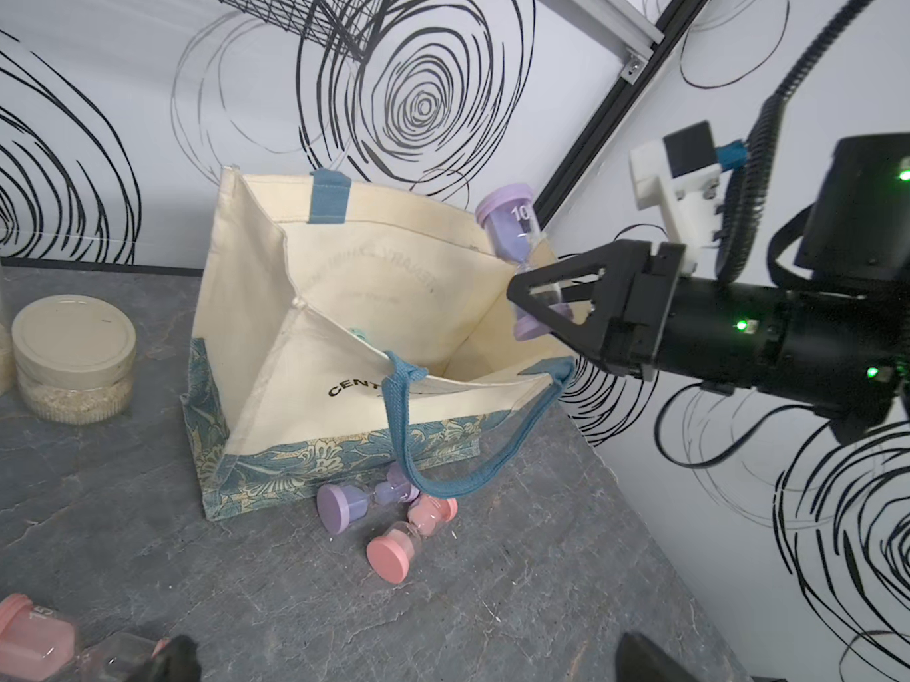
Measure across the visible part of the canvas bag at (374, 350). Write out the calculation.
True size ~ 24.6 cm
Opposite edges: (358, 183), (385, 466)
Size in the image = sqrt((385 - 358)**2 + (466 - 183)**2) = 284 px
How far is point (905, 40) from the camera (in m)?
0.47
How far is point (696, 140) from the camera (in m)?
0.27
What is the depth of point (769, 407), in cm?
58.5
